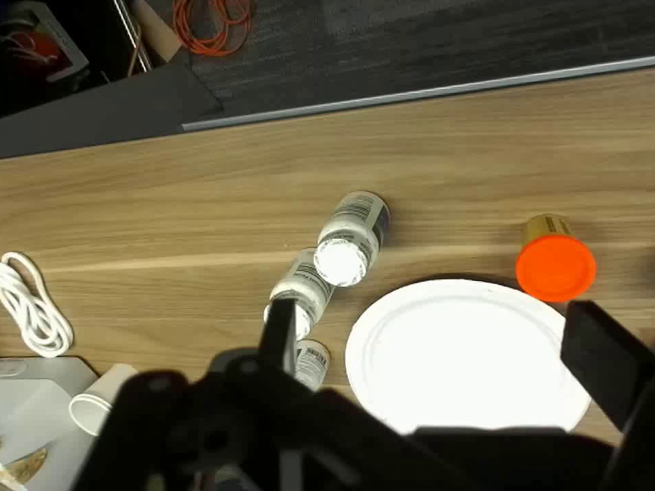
Determine the distance from the white plate @ (469,354) to point (534,118). I need it in inches. A rough figure will do. Reply in plain English.
It comes to 9 inches.
Of point (440,339) and point (534,118), which one is farther from the camera? Reply in plain English.
I think point (440,339).
Distance from camera: which is greater, point (436,346) or point (430,121)? Reply in plain English.
The more distant is point (436,346).
